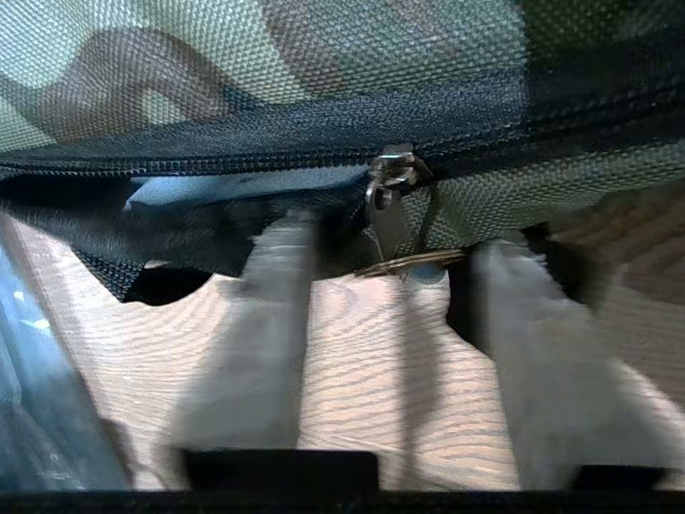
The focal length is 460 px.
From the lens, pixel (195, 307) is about 36 centimetres away.
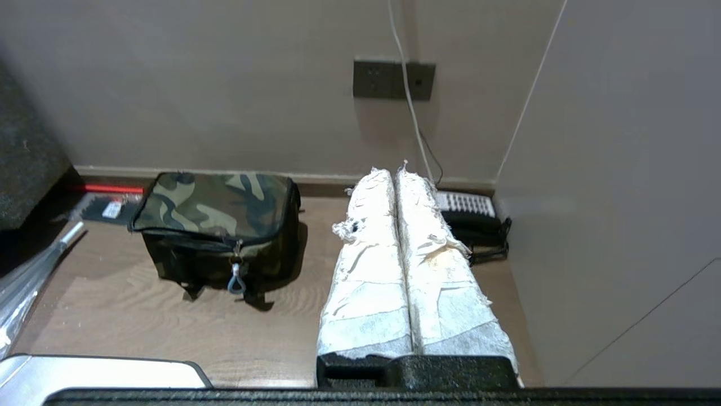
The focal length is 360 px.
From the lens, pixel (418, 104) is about 84 centimetres away.
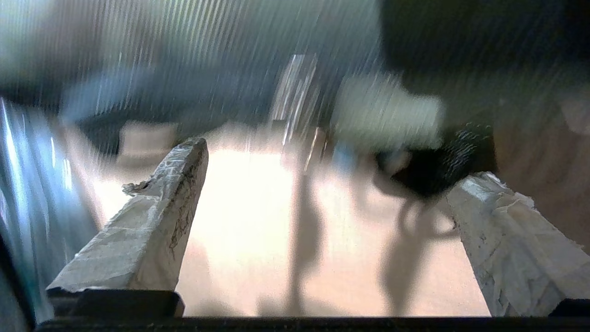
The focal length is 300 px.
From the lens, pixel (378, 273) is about 26 centimetres away.
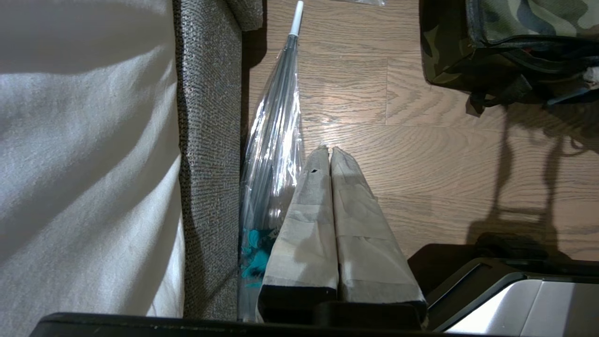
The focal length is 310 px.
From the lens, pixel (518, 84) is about 45 centimetres away.
